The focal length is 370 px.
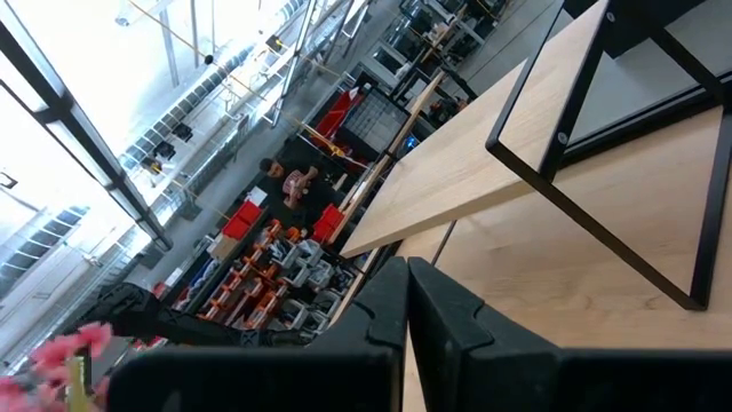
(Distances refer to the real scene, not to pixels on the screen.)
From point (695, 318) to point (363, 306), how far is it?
277mm

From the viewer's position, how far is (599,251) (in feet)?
1.129

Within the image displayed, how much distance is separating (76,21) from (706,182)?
9.737 feet

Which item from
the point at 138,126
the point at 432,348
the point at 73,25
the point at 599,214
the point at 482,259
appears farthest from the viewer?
the point at 138,126

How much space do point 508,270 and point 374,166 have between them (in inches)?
84.81

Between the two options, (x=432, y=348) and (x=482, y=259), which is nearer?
(x=432, y=348)

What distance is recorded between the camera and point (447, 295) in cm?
7.7

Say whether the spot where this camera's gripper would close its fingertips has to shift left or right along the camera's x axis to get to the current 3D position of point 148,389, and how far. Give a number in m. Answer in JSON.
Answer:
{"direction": "left", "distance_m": 0.031}

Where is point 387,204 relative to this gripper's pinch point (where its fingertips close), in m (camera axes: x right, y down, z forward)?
(0.016, -0.024, 0.397)

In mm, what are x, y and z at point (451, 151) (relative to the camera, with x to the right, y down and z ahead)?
(89, -61, 399)

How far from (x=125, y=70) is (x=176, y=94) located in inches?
24.39

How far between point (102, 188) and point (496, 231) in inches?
121.18

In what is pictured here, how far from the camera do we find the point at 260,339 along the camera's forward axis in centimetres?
69.4

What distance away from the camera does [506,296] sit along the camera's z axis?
1.374ft

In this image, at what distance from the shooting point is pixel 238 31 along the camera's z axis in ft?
11.820

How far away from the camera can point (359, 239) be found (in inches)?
20.31

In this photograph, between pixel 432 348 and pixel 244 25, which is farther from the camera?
pixel 244 25

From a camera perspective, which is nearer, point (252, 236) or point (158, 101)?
point (252, 236)

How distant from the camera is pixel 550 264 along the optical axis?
391 mm

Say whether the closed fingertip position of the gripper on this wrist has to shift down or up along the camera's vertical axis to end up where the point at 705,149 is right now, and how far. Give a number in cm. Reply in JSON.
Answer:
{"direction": "up", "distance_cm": 6.9}

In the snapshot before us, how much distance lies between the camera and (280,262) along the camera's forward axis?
7.324 ft

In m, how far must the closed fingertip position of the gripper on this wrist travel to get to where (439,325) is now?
0.040

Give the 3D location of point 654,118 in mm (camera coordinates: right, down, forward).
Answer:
(297, -93, 381)

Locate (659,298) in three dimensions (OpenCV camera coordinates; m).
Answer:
(0.212, 0.065, 0.268)

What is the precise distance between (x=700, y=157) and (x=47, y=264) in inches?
160.55

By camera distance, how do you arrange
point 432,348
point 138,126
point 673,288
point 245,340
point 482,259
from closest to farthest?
point 432,348
point 673,288
point 482,259
point 245,340
point 138,126

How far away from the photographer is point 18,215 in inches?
108.23
